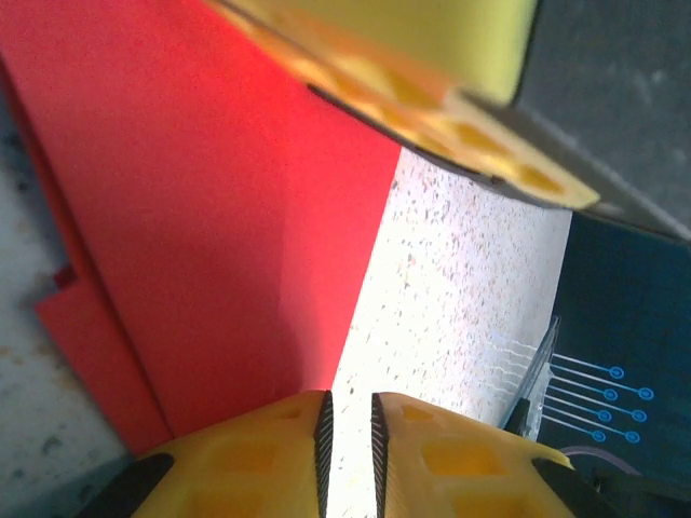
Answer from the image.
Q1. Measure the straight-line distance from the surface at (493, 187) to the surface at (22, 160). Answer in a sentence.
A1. It comes to 72 millimeters.

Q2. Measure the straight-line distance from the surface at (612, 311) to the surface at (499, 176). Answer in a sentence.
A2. It comes to 625 millimeters.

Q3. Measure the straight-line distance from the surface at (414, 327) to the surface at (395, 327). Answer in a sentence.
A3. It comes to 15 millimeters.

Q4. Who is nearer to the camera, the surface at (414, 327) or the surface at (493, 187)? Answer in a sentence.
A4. The surface at (493, 187) sits closer.

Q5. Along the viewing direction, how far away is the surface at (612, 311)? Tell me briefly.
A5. Roughly 582 millimeters.

